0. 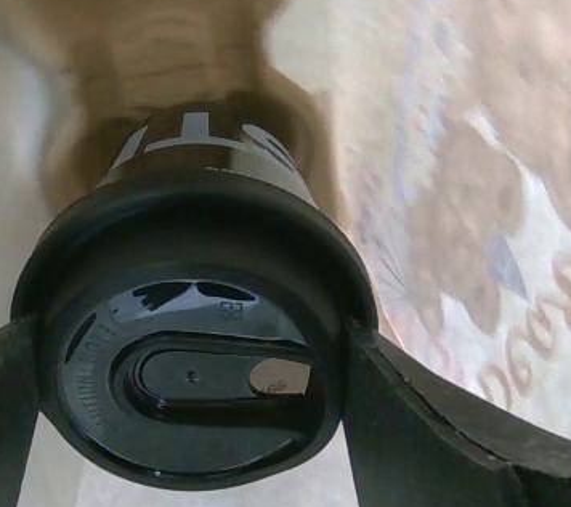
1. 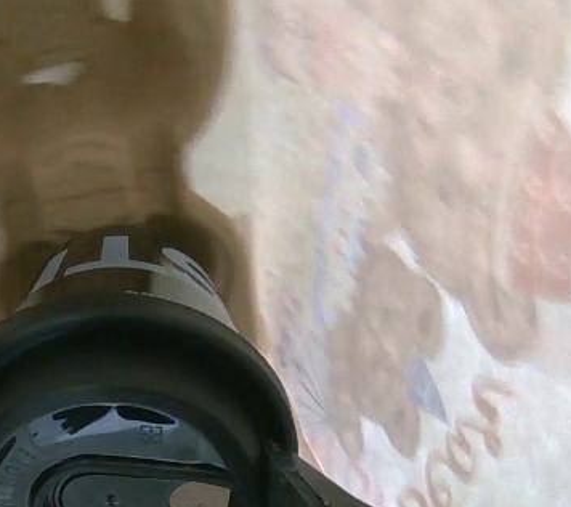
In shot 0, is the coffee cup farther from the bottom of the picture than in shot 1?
yes

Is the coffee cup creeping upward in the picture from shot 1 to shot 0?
yes

